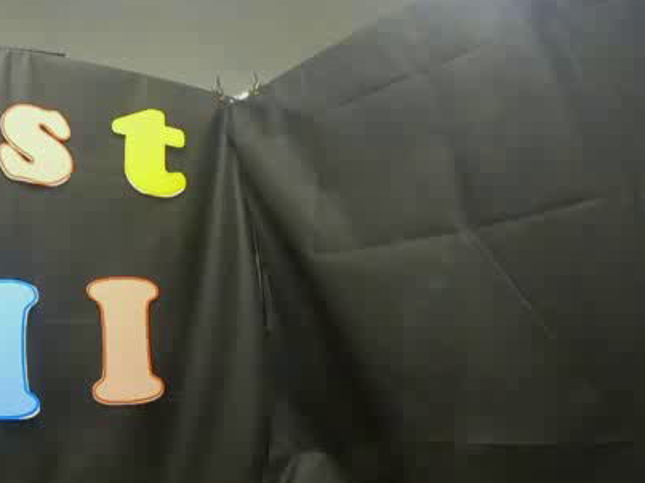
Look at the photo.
Prompt: What's the camera depth reading for the surface at x=146, y=339?
Response: That's 101.0 centimeters.

Prompt: What's the depth of the surface at x=423, y=205 in this frame?
Response: Maybe 102.5 centimeters.

Prompt: Work out how far the surface at x=444, y=165 is from the camera's viewpoint.
Response: It's 102.9 centimeters away.

